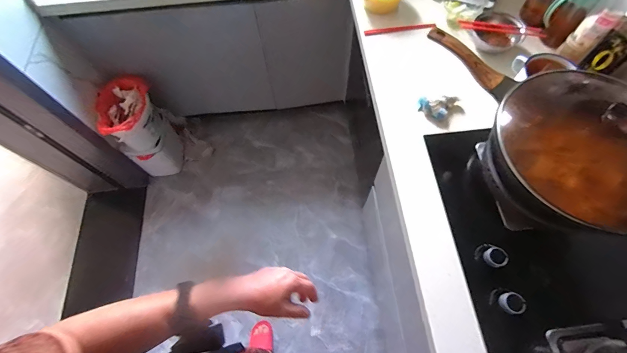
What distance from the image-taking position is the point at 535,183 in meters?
0.595

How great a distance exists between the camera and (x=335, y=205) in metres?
1.612

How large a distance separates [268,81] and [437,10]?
0.945m

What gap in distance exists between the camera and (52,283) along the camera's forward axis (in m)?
1.684

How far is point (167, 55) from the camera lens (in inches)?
54.72

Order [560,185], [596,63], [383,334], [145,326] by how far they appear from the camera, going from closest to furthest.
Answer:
[145,326]
[560,185]
[596,63]
[383,334]

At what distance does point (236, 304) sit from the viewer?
44.2 cm

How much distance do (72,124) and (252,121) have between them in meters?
0.830

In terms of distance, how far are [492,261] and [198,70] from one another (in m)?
1.467

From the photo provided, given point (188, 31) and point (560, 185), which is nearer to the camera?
point (560, 185)

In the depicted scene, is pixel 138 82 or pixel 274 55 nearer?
pixel 138 82

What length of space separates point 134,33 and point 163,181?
0.767 meters

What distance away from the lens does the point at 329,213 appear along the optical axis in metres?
1.588

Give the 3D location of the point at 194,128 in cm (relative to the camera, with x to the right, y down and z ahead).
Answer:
(-65.3, -26.5, 171.0)

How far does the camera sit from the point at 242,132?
5.909 feet

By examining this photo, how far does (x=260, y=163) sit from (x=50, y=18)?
41.32 inches

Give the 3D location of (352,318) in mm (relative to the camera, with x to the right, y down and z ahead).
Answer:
(170, 622, 1363)

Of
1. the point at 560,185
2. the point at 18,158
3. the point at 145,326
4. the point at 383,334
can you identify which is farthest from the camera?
the point at 18,158

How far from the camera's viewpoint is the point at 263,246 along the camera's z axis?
154.5 centimetres

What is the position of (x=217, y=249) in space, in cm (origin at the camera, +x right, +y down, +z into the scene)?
(-47.4, 36.0, 154.2)

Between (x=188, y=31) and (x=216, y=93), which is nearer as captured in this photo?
(x=188, y=31)

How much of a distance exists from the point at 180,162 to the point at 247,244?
61.8cm

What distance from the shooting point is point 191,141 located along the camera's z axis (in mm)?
1715
